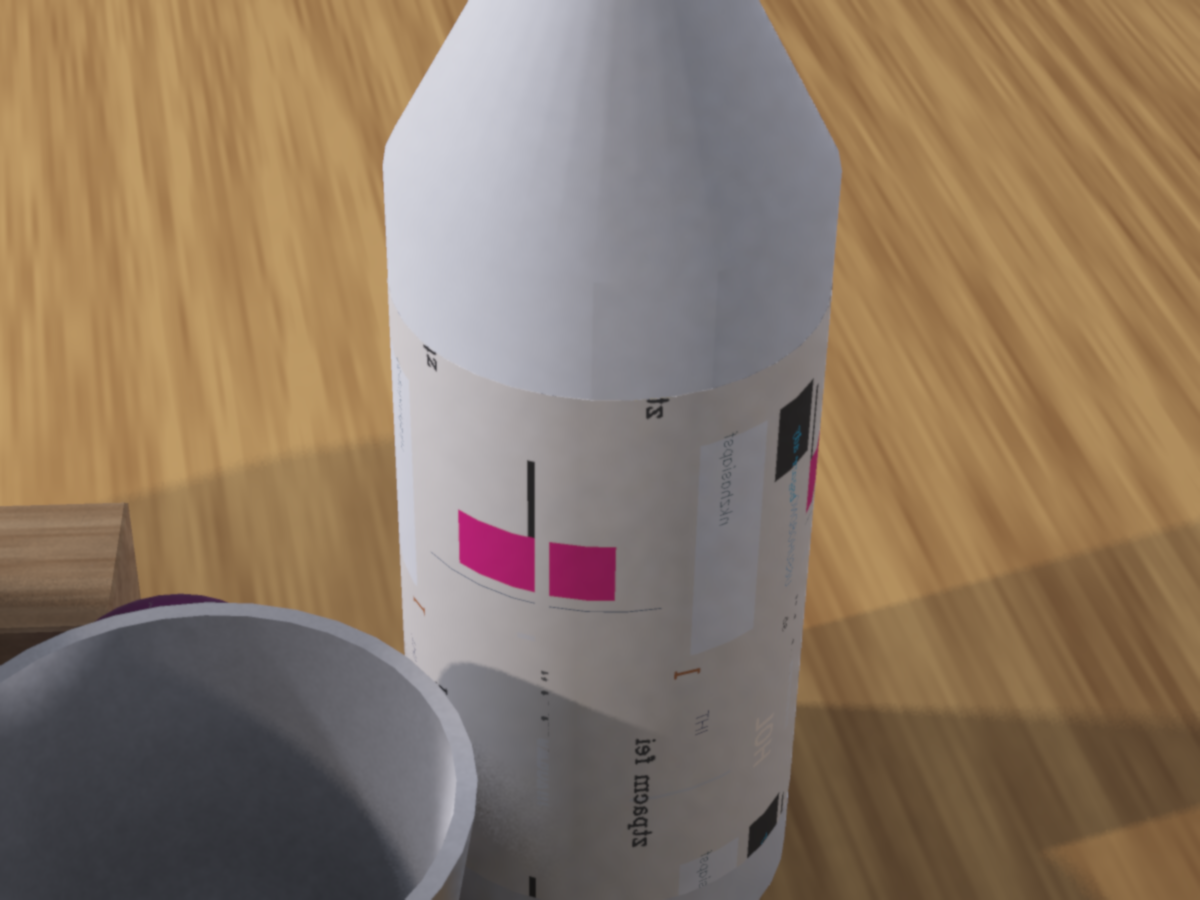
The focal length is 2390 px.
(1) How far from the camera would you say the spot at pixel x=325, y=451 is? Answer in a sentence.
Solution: The estimated depth of the spot at pixel x=325, y=451 from the camera is 54.3 centimeters.
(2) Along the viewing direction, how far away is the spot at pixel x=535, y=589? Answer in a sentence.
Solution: In camera coordinates, the spot at pixel x=535, y=589 has a depth of 37.3 centimeters.
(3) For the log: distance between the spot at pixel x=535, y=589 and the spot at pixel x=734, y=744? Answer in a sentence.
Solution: The vector from the spot at pixel x=535, y=589 to the spot at pixel x=734, y=744 has a length of 5.1 centimeters.
